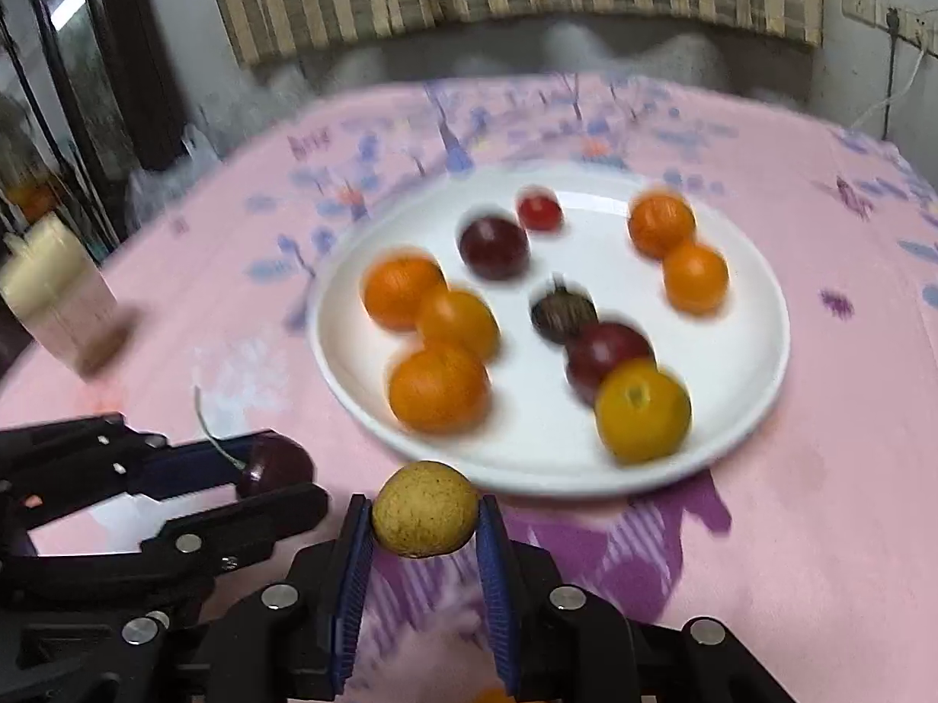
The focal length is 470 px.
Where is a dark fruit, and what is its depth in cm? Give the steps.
Location: (491, 241)
Endpoints: (459, 248), (528, 248)
Apparent size = 528 - 459 = 69 px
Physical size: about 3.9 cm
Distance from the camera = focal length * physical size / apparent size = 470 * 3.9 / 69 = 26.6 cm
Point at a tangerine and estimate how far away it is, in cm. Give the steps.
Location: (398, 282)
Endpoints: (376, 321), (423, 253)
Apparent size = sqrt((423 - 376)^2 + (321 - 253)^2) = 83 px
Physical size: about 4.3 cm
Distance from the camera = focal length * physical size / apparent size = 470 * 4.3 / 83 = 24.3 cm
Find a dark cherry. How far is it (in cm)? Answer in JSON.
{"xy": [276, 464], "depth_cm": 14.6}
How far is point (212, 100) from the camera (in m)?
1.235
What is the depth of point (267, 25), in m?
0.868
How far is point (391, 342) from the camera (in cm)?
25.1
